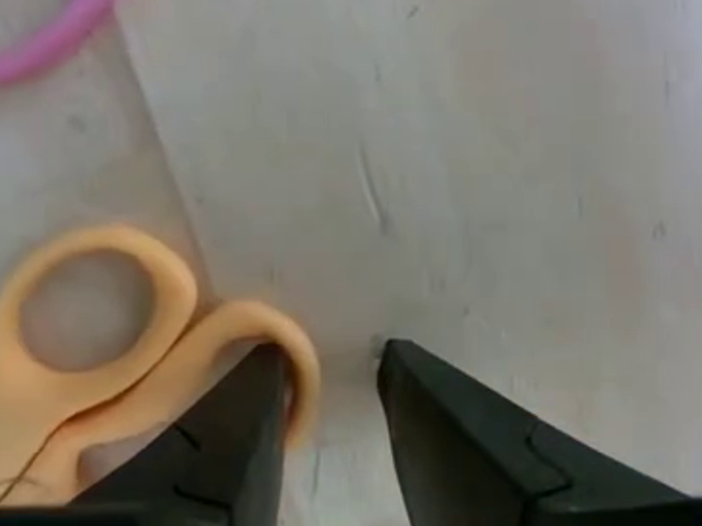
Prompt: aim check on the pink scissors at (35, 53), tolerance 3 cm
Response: no

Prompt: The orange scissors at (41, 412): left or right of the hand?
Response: Pretty sure it's left.

